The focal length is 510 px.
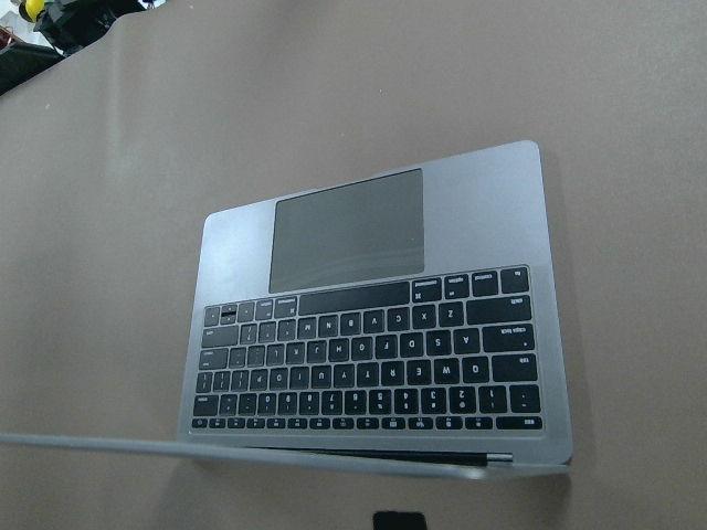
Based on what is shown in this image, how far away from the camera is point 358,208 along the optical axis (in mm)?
407

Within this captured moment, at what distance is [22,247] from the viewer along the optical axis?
639 mm

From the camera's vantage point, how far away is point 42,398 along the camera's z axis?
53.1cm

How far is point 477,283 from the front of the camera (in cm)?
34.1

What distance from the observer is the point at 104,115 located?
0.643 metres

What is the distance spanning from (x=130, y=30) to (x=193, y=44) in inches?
5.70

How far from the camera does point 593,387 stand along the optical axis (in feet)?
0.980

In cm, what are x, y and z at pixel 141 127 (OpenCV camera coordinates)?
(-24.9, -15.9, 59.7)

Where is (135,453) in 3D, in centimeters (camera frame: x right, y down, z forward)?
(-19.3, 16.7, 44.9)

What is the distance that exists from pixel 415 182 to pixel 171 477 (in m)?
0.312

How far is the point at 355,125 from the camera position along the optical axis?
0.447 meters

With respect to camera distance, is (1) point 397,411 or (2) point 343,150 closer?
(1) point 397,411

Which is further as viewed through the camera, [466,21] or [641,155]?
[466,21]

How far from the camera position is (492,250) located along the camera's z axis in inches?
13.54

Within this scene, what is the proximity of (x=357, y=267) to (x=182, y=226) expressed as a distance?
0.215 metres

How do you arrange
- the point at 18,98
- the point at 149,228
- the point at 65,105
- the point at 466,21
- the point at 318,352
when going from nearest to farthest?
the point at 318,352 < the point at 466,21 < the point at 149,228 < the point at 65,105 < the point at 18,98

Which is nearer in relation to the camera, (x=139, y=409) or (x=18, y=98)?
(x=139, y=409)

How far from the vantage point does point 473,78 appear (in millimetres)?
404

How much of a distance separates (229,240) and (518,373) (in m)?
0.277

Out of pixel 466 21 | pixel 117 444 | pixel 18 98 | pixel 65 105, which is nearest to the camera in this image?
pixel 466 21

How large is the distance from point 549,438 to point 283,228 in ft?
0.856

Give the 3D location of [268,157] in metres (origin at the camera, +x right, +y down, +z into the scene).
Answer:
(-0.081, -0.101, 0.484)

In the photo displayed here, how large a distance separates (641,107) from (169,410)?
434 mm
